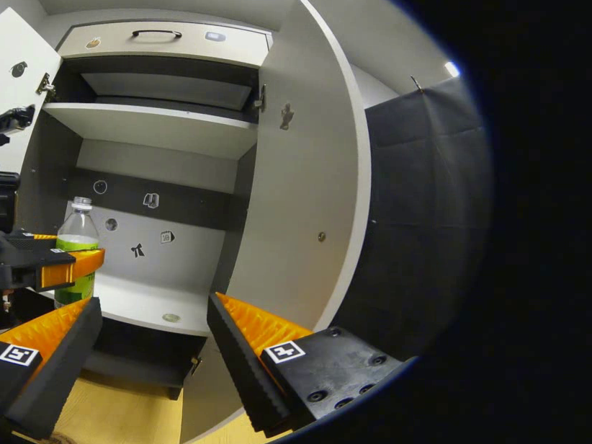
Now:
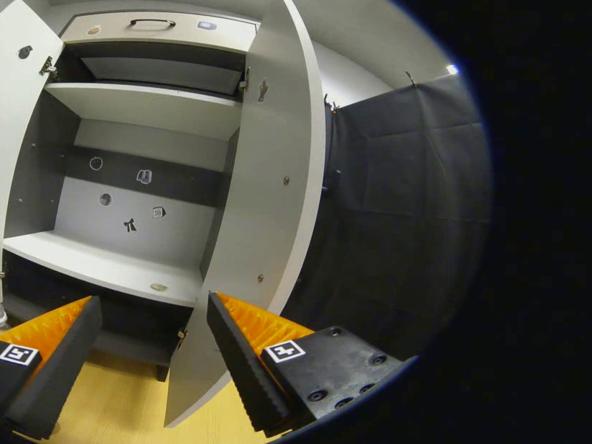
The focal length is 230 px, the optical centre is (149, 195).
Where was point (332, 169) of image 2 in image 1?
hidden
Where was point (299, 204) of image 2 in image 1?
[336, 269]
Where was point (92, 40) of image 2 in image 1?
[92, 53]
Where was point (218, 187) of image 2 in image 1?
[228, 209]
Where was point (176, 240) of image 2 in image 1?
[186, 265]
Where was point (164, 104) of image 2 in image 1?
[172, 126]
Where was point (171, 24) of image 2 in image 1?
[177, 35]
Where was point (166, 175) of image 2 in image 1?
[174, 198]
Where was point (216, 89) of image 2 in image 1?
[224, 105]
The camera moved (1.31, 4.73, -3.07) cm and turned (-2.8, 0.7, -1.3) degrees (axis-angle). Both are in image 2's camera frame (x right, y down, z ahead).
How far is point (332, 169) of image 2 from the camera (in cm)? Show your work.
Match in image 1: hidden, so can't triangulate
Depth ≈ 89.2 cm
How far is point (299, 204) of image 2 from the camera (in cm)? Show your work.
Match in image 1: (336, 269)
Lens distortion: too large to triangulate
Depth ≈ 14.7 cm
